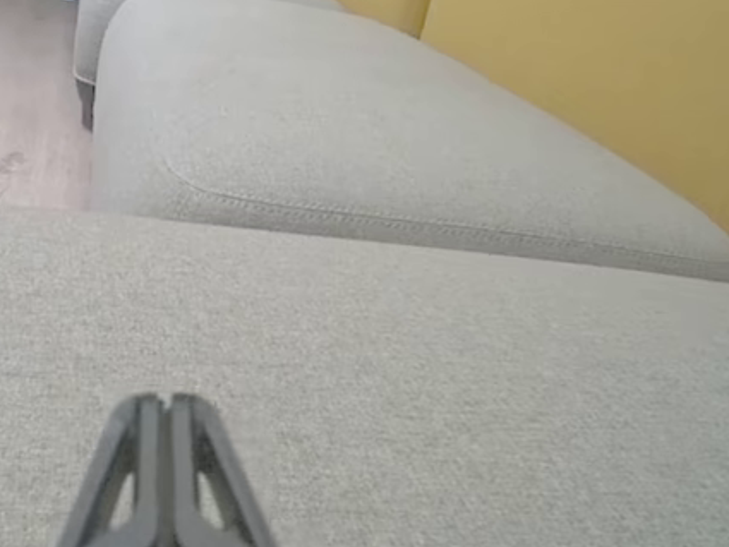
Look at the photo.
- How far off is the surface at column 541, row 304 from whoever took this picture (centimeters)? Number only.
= 44.4
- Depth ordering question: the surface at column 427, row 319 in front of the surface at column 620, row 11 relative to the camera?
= Yep
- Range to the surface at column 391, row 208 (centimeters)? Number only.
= 68.5
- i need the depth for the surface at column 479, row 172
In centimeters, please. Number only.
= 76.6
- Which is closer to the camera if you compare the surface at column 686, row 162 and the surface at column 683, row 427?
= surface at column 683, row 427
